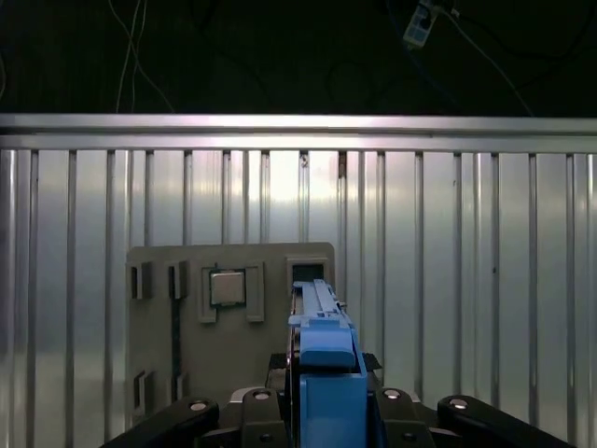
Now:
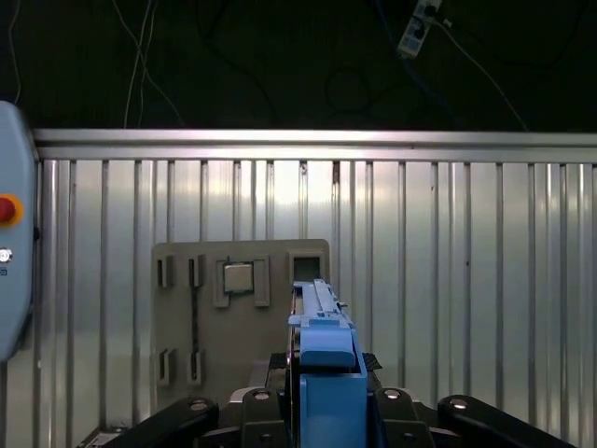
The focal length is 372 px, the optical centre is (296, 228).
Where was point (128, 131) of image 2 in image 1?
[99, 116]
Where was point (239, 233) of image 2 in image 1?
[229, 237]
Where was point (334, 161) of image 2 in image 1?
[340, 151]
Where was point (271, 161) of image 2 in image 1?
[267, 151]
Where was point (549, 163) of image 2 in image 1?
[591, 154]
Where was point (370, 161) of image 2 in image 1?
[382, 152]
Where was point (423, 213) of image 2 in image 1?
[444, 210]
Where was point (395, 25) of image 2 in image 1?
[401, 15]
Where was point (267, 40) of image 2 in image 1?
[265, 31]
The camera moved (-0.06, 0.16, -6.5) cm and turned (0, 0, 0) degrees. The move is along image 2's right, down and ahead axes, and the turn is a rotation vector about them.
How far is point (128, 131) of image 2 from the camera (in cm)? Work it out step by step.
Same point in image 1: (99, 116)
Lens distortion: small
Without the rotation = (99, 116) rotated by (0, 0, 0) degrees = (99, 116)
Parallax in x = 99 - 128 = -29 px
Pixels from centre = 99 - 296 = -197 px
Depth = (focal length * move right - pixels from centre * move ahead) / parallax = (372 * (-0.06) - (-197) * (-6.5)) / (-29) = (-22.32 - 1280.5) / (-29) = -1302.82 / (-29) = 44.9 cm
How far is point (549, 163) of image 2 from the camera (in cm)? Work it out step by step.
Same point in image 1: (591, 154)
Lens distortion: small
Without the rotation = (591, 154) rotated by (0, 0, 0) degrees = (591, 154)
Parallax in x = 591 - 549 = 42 px
Pixels from centre = 591 - 296 = 295 px
Depth = (focal length * move right - pixels from centre * move ahead) / parallax = (372 * (-0.06) - 295 * (-6.5)) / 42 = (-22.32 - (-1917.5)) / 42 = 1895.18 / 42 = 45.1 cm
